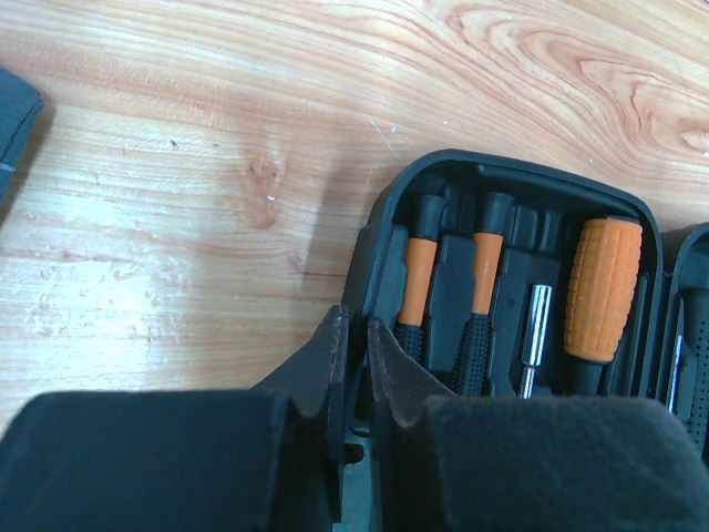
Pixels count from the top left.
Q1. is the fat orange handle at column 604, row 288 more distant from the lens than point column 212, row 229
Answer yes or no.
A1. Yes.

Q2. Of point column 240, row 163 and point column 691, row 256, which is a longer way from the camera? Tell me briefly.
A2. That would be point column 691, row 256.

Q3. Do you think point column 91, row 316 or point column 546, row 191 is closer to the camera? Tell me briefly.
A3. Point column 91, row 316, I think.

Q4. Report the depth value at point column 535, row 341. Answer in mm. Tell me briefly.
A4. That's 183 millimetres.

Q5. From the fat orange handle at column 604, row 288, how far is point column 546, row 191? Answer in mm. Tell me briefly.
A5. I'd say 49 millimetres.

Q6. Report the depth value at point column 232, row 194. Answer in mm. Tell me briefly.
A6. Estimated at 156 millimetres.

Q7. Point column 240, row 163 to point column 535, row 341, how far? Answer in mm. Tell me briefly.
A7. They're about 139 millimetres apart.

